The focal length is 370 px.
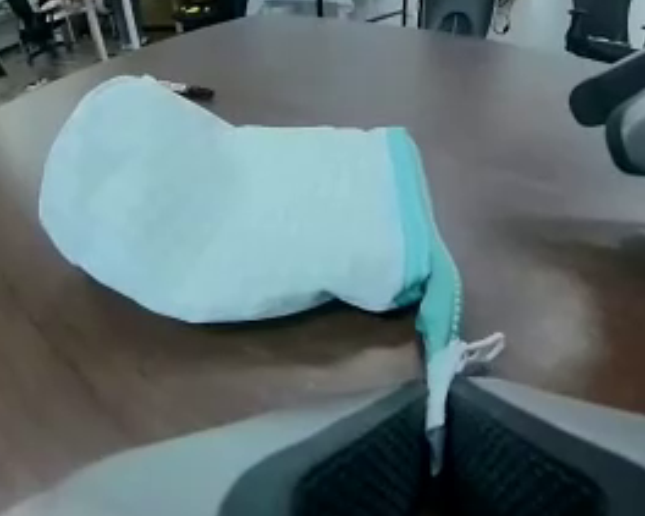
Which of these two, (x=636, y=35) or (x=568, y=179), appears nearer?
(x=568, y=179)

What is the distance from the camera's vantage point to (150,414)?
12.8 cm

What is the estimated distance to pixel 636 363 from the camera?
108mm

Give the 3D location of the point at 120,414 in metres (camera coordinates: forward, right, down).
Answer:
(0.128, -0.072, 0.055)

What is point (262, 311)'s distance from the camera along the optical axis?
0.14m

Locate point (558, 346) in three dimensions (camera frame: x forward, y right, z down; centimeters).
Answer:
(12.2, 8.7, 3.7)

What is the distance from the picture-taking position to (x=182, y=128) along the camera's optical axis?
6.88 inches

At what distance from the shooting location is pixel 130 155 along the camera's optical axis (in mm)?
154

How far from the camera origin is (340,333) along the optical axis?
5.60 inches

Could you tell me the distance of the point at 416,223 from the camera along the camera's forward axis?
15.3 centimetres

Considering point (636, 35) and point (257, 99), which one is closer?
point (257, 99)

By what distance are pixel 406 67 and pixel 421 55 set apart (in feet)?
0.21

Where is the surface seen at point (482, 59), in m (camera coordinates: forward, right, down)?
(0.386, 0.191, -0.247)

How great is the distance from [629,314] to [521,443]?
10.1 cm

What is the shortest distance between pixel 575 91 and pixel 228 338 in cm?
19.5

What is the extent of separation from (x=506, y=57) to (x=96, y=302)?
494 millimetres

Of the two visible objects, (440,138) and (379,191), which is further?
(440,138)

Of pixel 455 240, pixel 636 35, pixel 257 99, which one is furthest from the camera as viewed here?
pixel 636 35

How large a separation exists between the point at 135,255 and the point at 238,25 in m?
0.61

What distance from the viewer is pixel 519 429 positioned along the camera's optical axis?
7.4 centimetres

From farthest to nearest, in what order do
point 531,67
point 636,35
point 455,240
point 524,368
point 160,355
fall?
point 636,35 → point 531,67 → point 455,240 → point 160,355 → point 524,368

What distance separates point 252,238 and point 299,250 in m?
0.02

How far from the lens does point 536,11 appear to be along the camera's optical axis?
2043 millimetres
